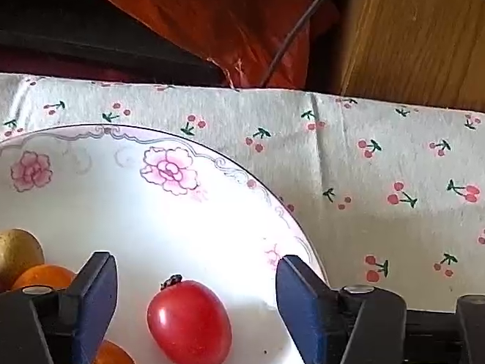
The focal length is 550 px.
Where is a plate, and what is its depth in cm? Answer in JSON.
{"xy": [167, 205], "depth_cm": 23.5}
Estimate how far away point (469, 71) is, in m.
0.276
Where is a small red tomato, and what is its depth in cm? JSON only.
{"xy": [187, 321], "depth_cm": 18.2}
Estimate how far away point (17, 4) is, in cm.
39.9
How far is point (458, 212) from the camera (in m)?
0.245
